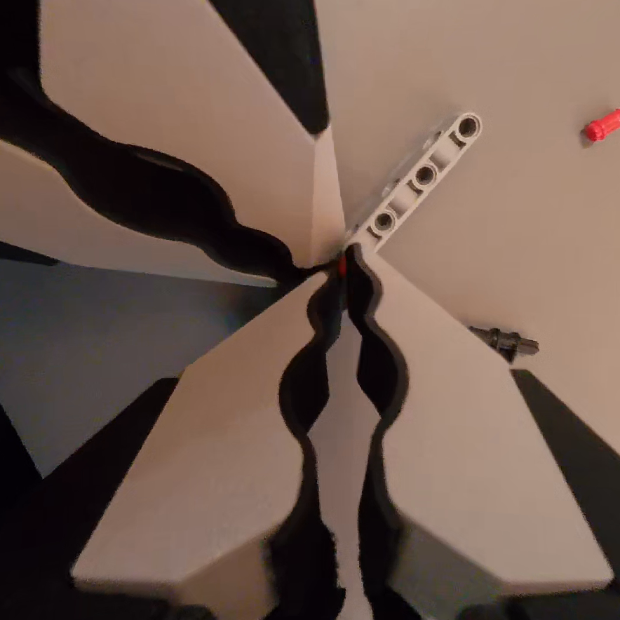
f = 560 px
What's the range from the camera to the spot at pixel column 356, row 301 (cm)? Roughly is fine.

12 centimeters

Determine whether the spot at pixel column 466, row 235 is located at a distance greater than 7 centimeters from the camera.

Yes

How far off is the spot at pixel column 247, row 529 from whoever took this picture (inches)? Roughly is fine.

3 inches

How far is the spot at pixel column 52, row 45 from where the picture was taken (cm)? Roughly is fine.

7 centimeters

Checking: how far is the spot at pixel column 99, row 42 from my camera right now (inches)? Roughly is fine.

3 inches

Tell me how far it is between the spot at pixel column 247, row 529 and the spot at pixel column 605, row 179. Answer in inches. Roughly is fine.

6 inches

